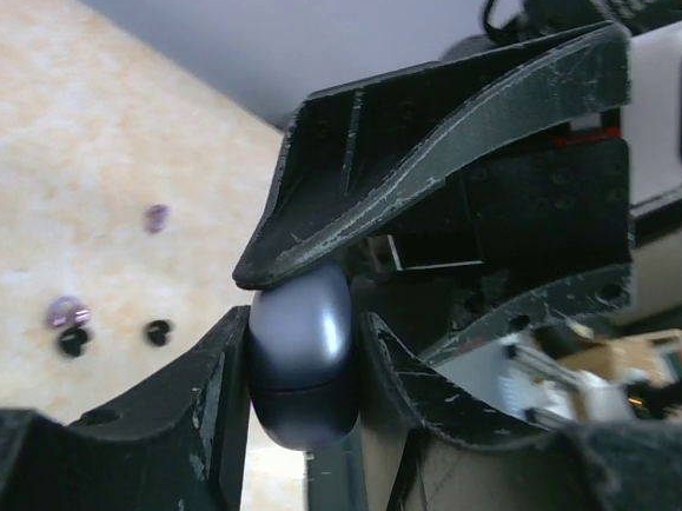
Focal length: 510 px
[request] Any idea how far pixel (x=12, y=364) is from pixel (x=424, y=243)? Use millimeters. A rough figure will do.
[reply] 323 millimeters
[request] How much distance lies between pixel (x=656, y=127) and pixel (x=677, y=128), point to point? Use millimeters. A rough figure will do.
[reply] 6 millimeters
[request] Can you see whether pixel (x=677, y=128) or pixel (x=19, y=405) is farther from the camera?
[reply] pixel (x=19, y=405)
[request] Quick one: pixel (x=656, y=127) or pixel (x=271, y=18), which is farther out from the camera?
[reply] pixel (x=271, y=18)
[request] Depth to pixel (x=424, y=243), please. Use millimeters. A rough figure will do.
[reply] 204 millimeters
